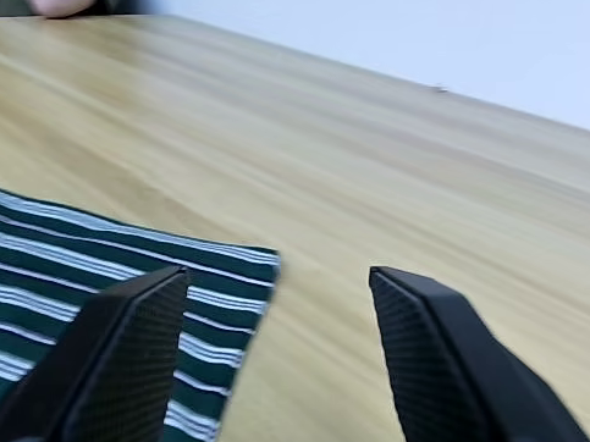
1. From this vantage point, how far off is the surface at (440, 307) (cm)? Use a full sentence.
The estimated depth of the surface at (440, 307) from the camera is 7.1 centimetres.
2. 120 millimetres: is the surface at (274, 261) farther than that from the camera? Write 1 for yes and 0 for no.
1
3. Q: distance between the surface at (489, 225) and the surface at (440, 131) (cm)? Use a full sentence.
The vector from the surface at (489, 225) to the surface at (440, 131) has a length of 21.5 centimetres.
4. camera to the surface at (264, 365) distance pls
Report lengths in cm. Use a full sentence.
Along the camera's viewing axis, the surface at (264, 365) is 17.7 centimetres out.
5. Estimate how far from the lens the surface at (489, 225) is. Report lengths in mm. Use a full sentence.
Relative to the camera, the surface at (489, 225) sits at a depth of 316 millimetres.
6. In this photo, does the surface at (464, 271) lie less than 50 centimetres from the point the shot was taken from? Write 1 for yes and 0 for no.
1
